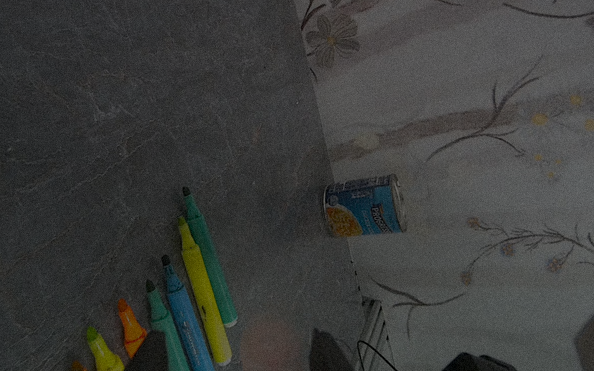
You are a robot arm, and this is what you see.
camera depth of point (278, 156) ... 458 millimetres
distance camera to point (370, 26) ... 658 millimetres
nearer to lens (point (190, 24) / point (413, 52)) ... Point (190, 24)
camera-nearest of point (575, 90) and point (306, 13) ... Point (575, 90)
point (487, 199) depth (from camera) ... 659 millimetres
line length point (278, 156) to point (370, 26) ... 359 millimetres
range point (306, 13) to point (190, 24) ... 433 millimetres
